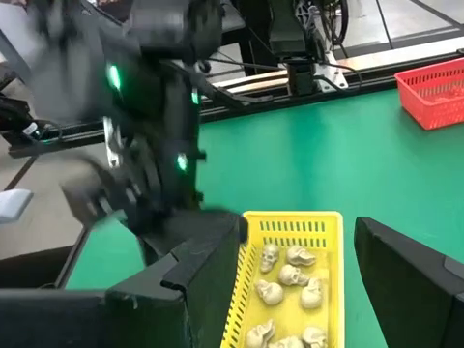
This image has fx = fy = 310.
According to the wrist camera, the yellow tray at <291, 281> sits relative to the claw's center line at 17.2 cm down.
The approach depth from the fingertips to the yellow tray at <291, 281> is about 18.5 cm.
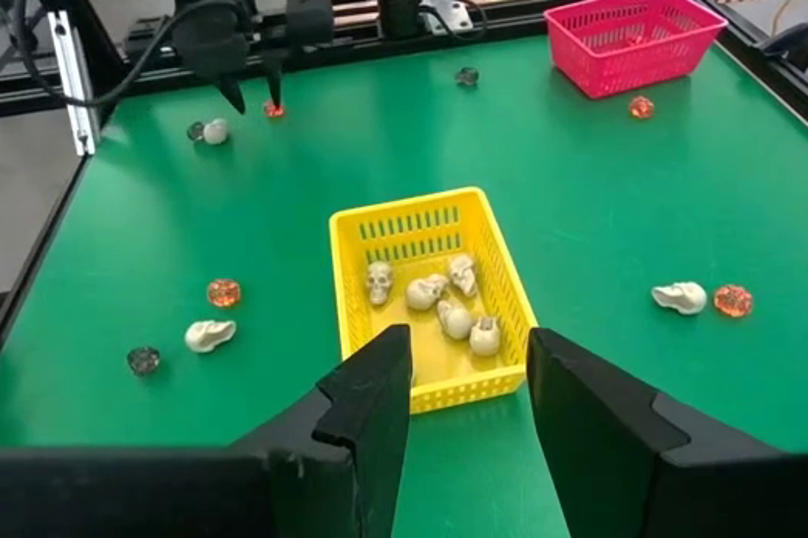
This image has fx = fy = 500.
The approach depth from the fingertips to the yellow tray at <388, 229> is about 26.3 cm.
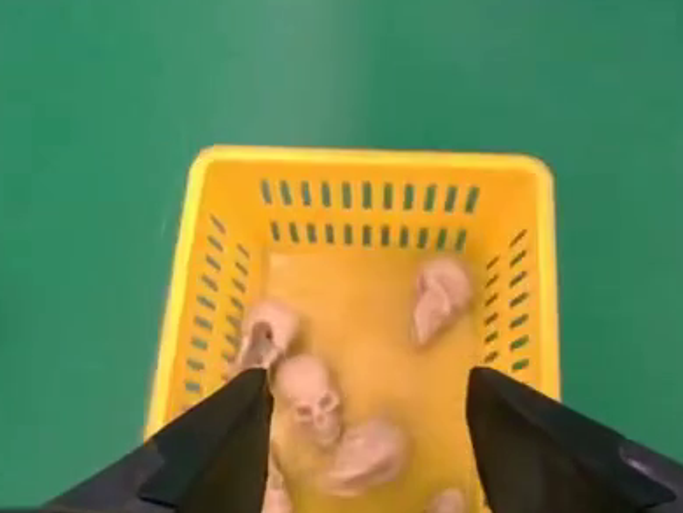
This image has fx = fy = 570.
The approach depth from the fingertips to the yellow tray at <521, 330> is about 6.0 cm.
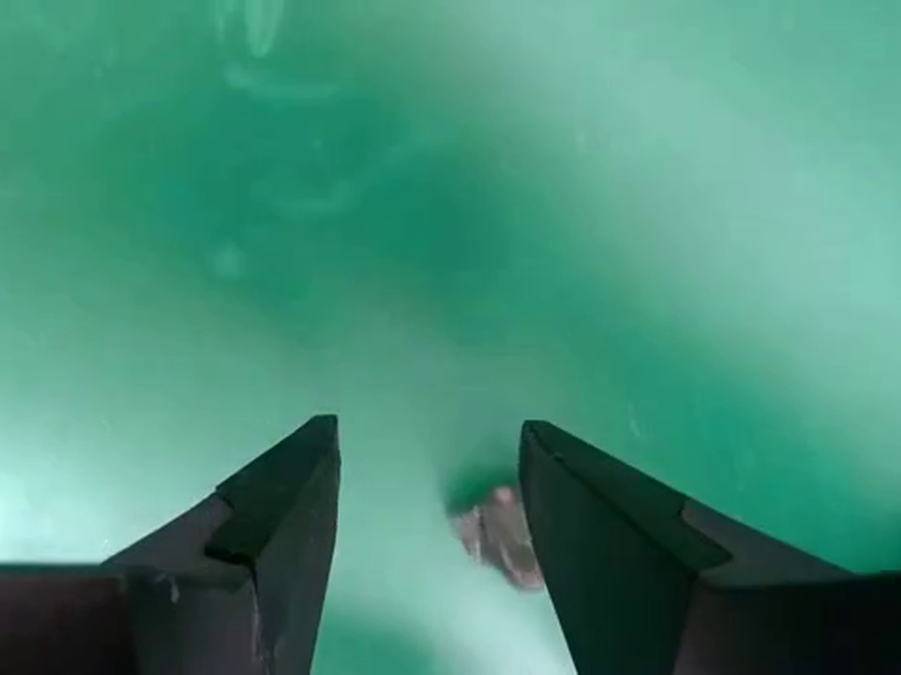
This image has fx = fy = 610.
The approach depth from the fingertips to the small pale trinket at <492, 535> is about 2.6 cm.
